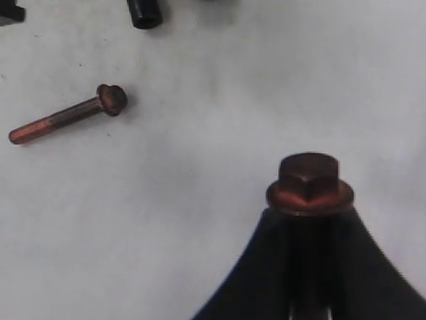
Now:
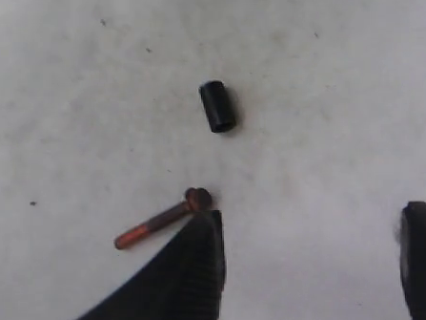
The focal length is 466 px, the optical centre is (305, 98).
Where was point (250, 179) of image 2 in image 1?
[173, 80]
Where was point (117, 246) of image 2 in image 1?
[12, 140]
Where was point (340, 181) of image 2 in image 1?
[270, 89]
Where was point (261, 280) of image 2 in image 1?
[176, 183]
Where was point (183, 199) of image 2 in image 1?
[95, 95]
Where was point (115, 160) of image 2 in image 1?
[17, 48]
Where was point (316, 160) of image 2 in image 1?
[248, 67]
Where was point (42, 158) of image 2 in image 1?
out of view
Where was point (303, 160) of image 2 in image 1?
[234, 64]
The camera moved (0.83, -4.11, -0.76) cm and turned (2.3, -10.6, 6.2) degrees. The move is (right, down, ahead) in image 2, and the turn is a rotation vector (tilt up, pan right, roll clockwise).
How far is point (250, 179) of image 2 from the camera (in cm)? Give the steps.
In image 1: (173, 80)
Lens distortion: small
Corrected for the turn = (173, 80) rotated by (-2.3, 10.6, -6.2) degrees = (262, 108)
Disparity in y = 108 - 179 = -71 px
Pixels from centre = 108 - 98 = 10 px
Depth = (focal length * move down - pixels from centre * move ahead) / disparity = (466 * (-4.11) - 10 * (-0.76)) / (-71) = (-1915.26 - (-7.6)) / (-71) = -1907.66 / (-71) = 26.9 cm
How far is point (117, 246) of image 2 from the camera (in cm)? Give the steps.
In image 1: (12, 140)
Lens distortion: small
Corrected for the turn = (12, 140) rotated by (-2.3, 10.6, -6.2) degrees = (126, 179)
Disparity in y = 179 - 246 = -67 px
Pixels from centre = 179 - 98 = 81 px
Depth = (focal length * move down - pixels from centre * move ahead) / disparity = (466 * (-4.11) - 81 * (-0.76)) / (-67) = (-1915.26 - (-61.56)) / (-67) = -1853.7 / (-67) = 27.7 cm
